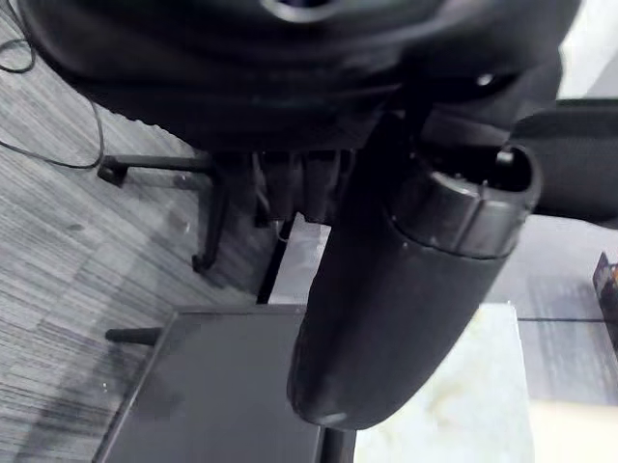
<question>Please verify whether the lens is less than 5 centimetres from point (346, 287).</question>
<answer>No.</answer>
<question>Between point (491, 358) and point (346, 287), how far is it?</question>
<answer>27.5 centimetres.</answer>
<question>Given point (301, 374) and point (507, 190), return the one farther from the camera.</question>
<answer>Point (301, 374).</answer>
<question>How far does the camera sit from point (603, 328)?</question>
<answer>64.3 centimetres.</answer>
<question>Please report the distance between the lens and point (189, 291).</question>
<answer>88.3 centimetres.</answer>
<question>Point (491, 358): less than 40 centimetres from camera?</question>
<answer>Yes.</answer>
